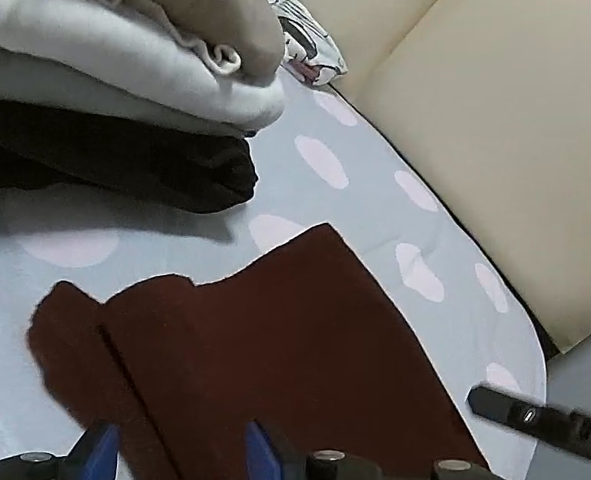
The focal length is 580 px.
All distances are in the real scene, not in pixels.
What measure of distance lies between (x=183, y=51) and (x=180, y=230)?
0.425 ft

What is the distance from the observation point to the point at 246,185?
0.346 meters

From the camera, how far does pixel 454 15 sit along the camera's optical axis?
0.699 m

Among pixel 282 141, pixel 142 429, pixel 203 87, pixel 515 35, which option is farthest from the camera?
pixel 515 35

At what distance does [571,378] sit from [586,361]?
0.036m

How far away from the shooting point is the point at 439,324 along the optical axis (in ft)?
1.653

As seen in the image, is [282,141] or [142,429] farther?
[282,141]

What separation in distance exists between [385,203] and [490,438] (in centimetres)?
26.7

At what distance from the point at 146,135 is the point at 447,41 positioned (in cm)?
54.5

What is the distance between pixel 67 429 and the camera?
0.701 ft

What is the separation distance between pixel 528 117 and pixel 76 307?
625 millimetres

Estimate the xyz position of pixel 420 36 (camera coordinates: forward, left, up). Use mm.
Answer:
(724, -173, 269)

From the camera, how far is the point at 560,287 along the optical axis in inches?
27.65

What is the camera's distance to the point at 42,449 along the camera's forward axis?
200 mm

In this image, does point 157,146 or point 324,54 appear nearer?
point 157,146

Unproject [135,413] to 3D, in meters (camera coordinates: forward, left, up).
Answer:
(0.226, 0.066, -0.072)

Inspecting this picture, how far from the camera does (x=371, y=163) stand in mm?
664

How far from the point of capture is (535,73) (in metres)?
0.668

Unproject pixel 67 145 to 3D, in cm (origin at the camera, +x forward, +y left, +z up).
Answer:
(25.3, 10.5, 4.6)

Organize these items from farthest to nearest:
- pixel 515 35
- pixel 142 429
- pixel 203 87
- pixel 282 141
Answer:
pixel 515 35 → pixel 282 141 → pixel 203 87 → pixel 142 429

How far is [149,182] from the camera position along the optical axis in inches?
11.84

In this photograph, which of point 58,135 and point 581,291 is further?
point 581,291

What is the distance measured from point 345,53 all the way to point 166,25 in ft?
1.860
